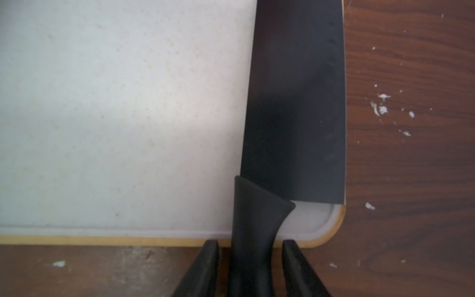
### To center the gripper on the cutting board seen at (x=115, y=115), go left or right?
Left

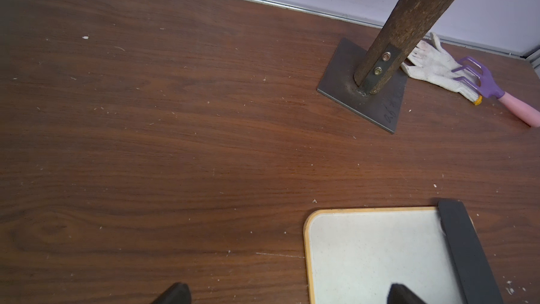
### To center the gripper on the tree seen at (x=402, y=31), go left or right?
Right

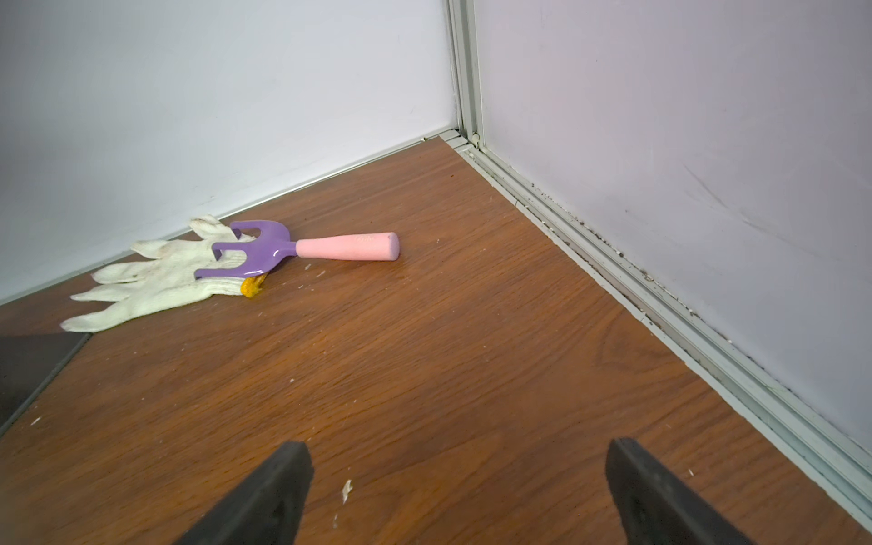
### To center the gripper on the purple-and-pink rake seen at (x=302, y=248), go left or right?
Left

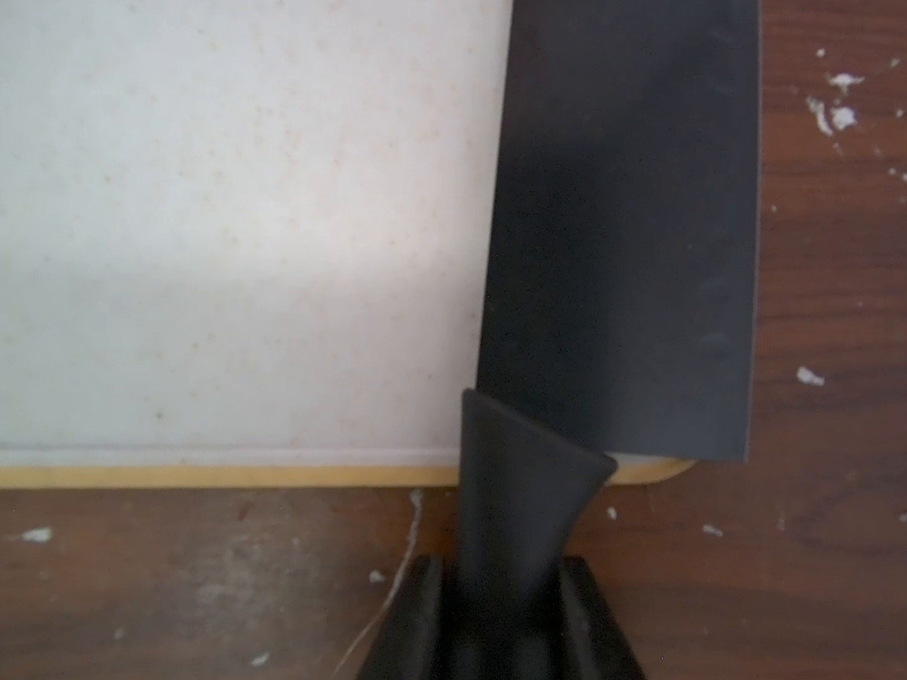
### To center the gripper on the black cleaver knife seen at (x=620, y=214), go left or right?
Right

